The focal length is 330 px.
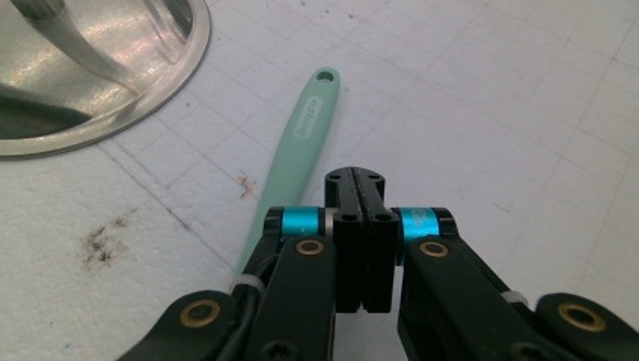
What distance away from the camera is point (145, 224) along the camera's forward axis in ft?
0.406

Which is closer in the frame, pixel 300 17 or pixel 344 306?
pixel 344 306

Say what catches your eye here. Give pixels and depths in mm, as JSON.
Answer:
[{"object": "handle", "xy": [305, 142], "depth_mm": 138}]

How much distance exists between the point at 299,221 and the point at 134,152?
99 millimetres

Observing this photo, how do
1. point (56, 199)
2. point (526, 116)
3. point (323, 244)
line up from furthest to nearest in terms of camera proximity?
1. point (526, 116)
2. point (56, 199)
3. point (323, 244)

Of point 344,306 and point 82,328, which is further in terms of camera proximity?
point 82,328

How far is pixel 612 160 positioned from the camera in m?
0.141

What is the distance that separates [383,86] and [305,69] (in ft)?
0.132

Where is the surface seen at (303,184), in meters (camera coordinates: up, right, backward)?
(-0.001, -0.006, -0.131)

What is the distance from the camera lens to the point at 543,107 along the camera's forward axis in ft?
0.509

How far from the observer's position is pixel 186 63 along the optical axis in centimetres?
16.4

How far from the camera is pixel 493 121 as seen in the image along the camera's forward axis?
0.494 feet

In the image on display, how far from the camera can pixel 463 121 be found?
151 millimetres

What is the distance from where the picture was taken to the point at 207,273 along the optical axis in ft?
0.379

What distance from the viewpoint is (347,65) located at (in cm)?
16.7

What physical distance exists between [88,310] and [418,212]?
0.111 meters

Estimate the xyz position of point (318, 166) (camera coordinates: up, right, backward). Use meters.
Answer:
(0.006, 0.000, -0.138)

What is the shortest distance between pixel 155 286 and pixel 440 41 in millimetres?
179
